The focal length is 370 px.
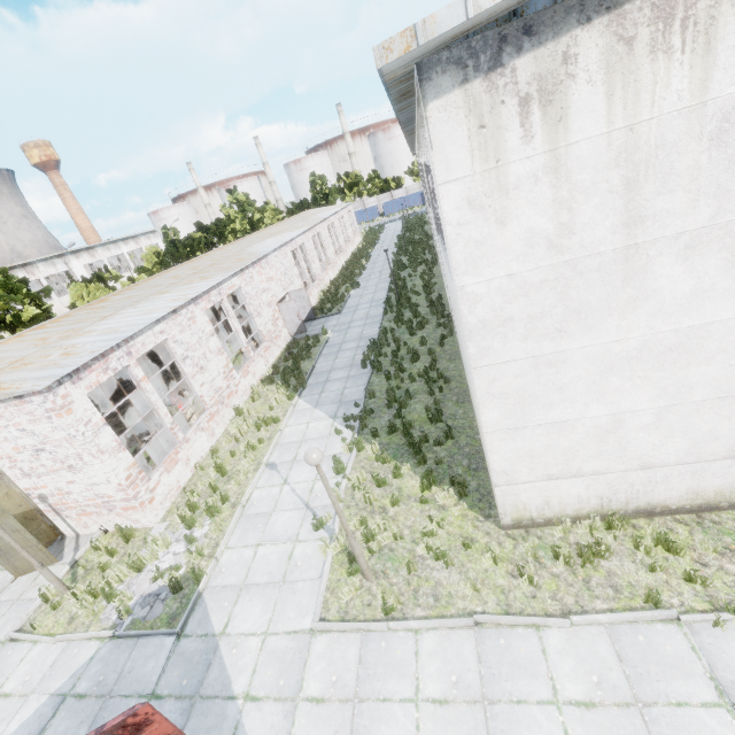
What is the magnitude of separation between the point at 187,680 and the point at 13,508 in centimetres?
814

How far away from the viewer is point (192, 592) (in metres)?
8.52

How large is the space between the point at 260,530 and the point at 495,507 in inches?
234

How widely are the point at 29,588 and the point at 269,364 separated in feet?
39.3

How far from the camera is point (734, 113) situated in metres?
4.04

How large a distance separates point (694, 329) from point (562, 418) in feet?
7.15

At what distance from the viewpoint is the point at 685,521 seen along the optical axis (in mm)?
6742

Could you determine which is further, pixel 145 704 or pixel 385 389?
pixel 385 389

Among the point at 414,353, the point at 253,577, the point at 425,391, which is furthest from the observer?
the point at 414,353

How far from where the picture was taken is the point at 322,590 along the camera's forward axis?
7473 millimetres

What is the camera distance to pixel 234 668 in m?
6.78

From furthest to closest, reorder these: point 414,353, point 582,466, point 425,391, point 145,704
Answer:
point 414,353, point 425,391, point 582,466, point 145,704

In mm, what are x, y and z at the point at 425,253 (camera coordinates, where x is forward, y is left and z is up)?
(31609, -4988, 9829)

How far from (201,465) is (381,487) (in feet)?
22.8

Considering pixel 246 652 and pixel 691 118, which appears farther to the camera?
pixel 246 652

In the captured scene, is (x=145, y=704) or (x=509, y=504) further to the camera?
(x=509, y=504)

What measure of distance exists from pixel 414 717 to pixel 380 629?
1319 millimetres

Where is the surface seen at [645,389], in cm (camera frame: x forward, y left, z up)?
(574, -435, -35)

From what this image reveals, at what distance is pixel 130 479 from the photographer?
10.5 meters

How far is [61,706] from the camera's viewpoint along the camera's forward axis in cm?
709

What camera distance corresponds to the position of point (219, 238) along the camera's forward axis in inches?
1956

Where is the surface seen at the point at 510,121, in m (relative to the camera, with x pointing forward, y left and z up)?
(4.30, -1.67, 2.89)

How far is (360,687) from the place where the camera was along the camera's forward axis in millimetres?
5973
